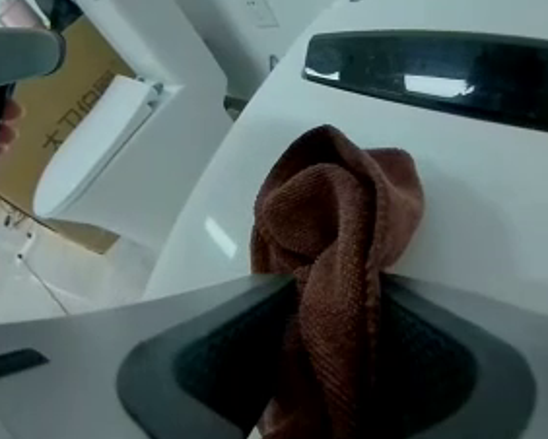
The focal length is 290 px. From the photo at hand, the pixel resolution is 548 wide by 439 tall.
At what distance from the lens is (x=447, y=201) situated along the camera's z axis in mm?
136

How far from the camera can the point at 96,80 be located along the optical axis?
0.852 metres

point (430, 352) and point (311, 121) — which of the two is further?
point (311, 121)

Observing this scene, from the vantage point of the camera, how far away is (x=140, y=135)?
0.626 m

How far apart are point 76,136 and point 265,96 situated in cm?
77.1

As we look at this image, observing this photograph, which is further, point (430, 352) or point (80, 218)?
point (80, 218)

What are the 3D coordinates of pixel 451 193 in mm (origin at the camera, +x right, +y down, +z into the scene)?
(91, -9, 135)

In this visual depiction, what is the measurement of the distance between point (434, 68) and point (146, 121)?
630 millimetres

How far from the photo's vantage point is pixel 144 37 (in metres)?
0.527

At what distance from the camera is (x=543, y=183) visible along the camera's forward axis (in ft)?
0.350

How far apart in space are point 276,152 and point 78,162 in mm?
653

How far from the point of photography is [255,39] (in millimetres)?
619

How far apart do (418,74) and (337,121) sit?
65 mm

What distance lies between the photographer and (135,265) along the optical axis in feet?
3.459

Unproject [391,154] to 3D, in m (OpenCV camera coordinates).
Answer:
(0.049, -0.026, 0.114)

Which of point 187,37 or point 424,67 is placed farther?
point 187,37

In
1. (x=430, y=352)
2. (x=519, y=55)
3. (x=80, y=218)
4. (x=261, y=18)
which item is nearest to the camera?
(x=430, y=352)

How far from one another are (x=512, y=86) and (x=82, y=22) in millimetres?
1086

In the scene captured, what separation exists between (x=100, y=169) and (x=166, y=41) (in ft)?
1.021

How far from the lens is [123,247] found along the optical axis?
1123 millimetres

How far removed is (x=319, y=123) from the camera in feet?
0.653

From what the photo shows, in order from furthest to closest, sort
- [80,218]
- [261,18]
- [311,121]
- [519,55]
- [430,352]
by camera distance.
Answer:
[80,218] > [261,18] > [311,121] > [519,55] > [430,352]

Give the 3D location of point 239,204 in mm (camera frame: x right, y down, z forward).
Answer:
(-25, -10, 222)
